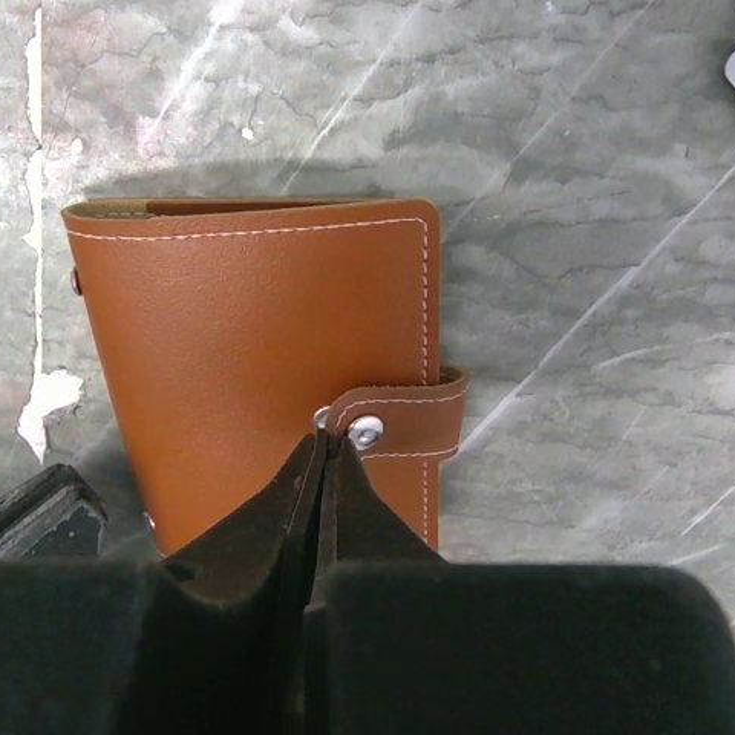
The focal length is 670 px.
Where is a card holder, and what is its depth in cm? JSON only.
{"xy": [261, 299], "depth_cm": 13.8}
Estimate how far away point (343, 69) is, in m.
0.132
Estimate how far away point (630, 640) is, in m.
0.031
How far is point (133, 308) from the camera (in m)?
0.140
